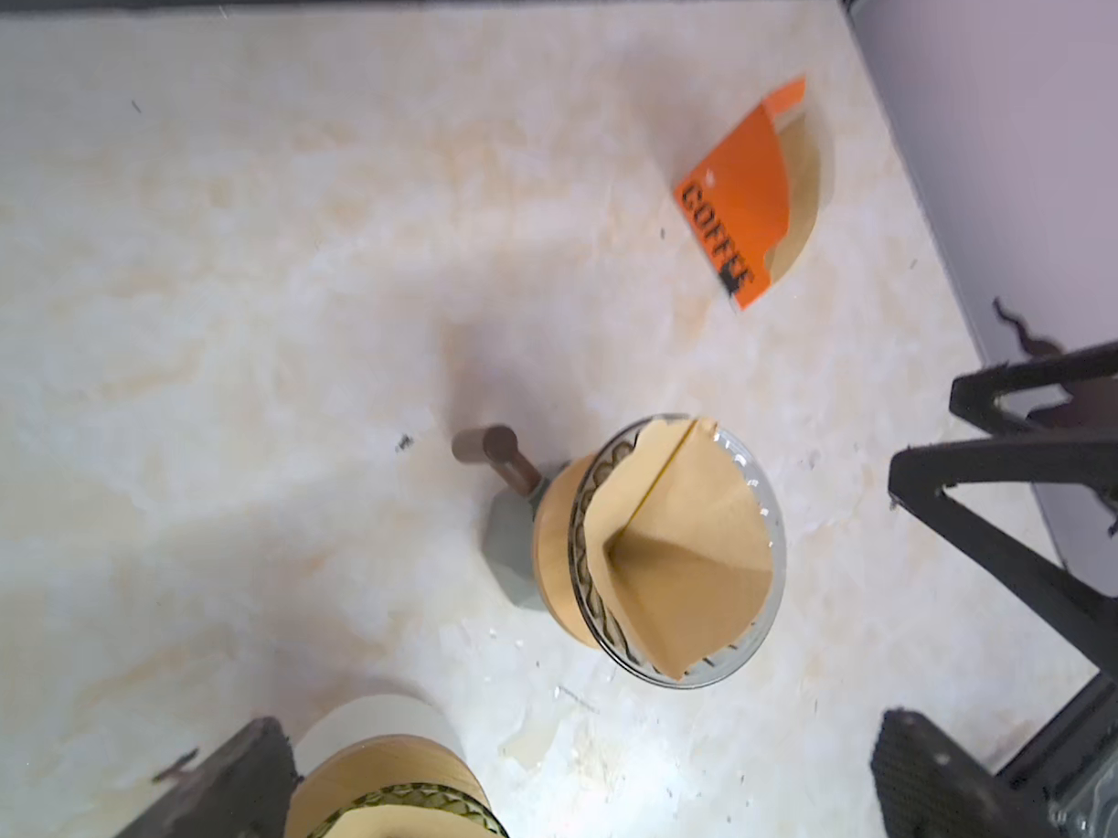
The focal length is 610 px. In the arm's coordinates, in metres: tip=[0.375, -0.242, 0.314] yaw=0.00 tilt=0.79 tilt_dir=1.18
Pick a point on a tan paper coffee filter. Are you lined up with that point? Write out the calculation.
Tan paper coffee filter: at (676, 538)
Spot straight below the gripper: (391, 629)
Offset right in the picture ≈ 0.127 m
Offset up in the picture ≈ 0.045 m
Picture right, in the arm's axes = (cos(yaw), sin(yaw)) = (cos(0.00), sin(0.00)) = (1.000, 0.000)
Picture up, in the arm's axes = (-sin(yaw), cos(yaw)) = (0.000, 1.000)
Move = offset right × picture right + offset up × picture up = 0.127 × (1.000, 0.000) + 0.045 × (0.000, 1.000) = (0.127, 0.045) m
Target = tip + move = (0.375, -0.242) + (0.127, 0.045) = (0.502, -0.197) m
Length of the move = √(0.127² + 0.045²) = 0.135 m
Lined up (within 0.02 m)? 0.135 ≥ 0.02, so no
